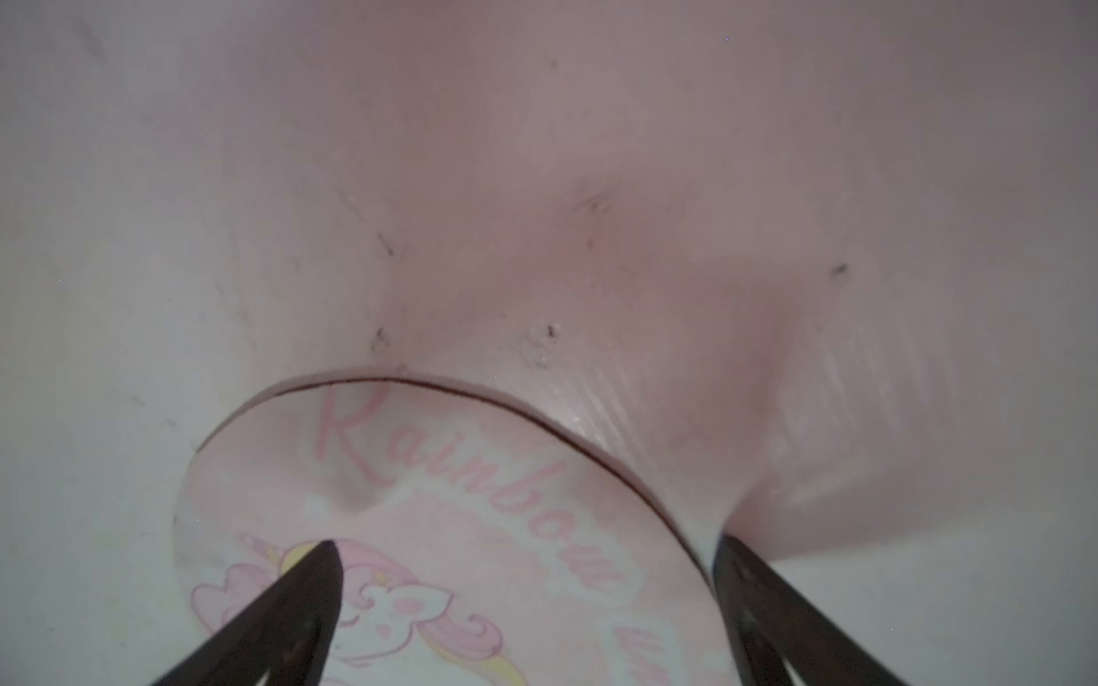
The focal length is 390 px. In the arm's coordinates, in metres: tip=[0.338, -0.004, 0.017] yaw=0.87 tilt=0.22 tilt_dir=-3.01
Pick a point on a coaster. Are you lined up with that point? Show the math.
Coaster: pixel (516, 573)
Where the gripper would land: (542, 538)
Offset right in the picture ≈ -0.007 m
Offset up in the picture ≈ -0.014 m
Picture right, in the arm's axes = (cos(yaw), sin(yaw)) = (cos(0.87), sin(0.87)) = (0.645, 0.764)
Picture up, in the arm's axes = (-sin(yaw), cos(yaw)) = (-0.764, 0.645)
Move = offset right × picture right + offset up × picture up = -0.007 × (0.645, 0.764) + (-0.014) × (-0.764, 0.645) = (0.006, -0.014) m
Goal = tip + move = (0.338, -0.004) + (0.006, -0.014) = (0.344, -0.018) m
Length of the move = √(0.006² + (-0.014)²) = 0.015 m
Lined up (within 0.02 m)? 0.015 < 0.02, so yes
